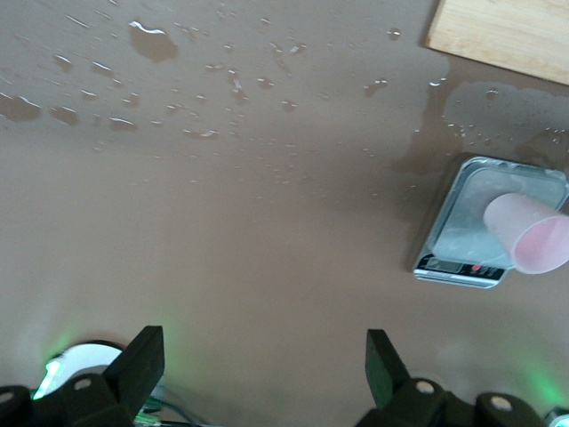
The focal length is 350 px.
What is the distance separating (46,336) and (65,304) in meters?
0.097

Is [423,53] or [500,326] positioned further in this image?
[500,326]

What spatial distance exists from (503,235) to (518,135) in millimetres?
141

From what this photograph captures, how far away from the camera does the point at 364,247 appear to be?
529mm

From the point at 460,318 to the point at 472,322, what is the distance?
0.028 m

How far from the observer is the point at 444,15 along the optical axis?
14.19 inches

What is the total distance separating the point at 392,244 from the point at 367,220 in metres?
0.061

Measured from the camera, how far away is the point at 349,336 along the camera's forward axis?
2.060 feet

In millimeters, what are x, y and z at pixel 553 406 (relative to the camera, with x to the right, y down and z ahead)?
(582, 413, 751)

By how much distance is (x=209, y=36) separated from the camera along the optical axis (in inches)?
14.95

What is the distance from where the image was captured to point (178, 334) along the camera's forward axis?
618 millimetres

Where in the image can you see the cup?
(526, 233)

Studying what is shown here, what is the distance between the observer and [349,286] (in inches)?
22.33

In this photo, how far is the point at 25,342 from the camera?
62.3 centimetres

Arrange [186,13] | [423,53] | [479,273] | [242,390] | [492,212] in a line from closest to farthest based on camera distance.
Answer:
1. [186,13]
2. [423,53]
3. [492,212]
4. [479,273]
5. [242,390]

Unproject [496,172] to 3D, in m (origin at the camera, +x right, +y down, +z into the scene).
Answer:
(0.260, -0.056, 0.426)

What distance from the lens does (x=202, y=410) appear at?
73.6cm

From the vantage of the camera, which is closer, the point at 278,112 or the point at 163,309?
the point at 278,112
